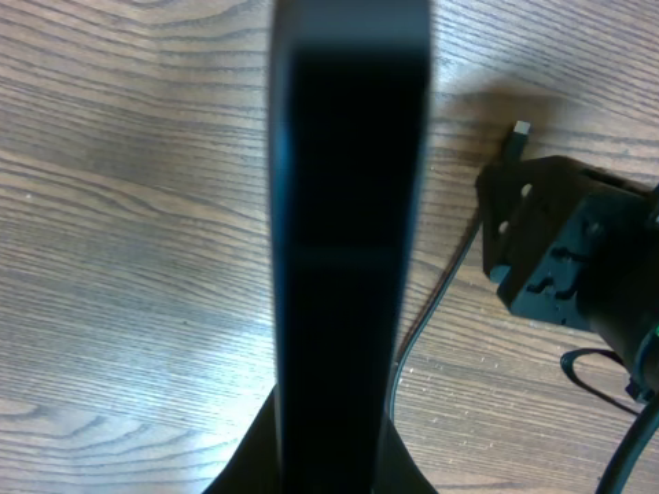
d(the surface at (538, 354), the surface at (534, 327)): 2.3cm.
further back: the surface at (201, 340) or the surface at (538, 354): The surface at (538, 354).
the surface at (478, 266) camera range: 31.1cm.
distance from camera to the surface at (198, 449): 31.2cm.
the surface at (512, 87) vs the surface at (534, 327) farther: The surface at (534, 327).
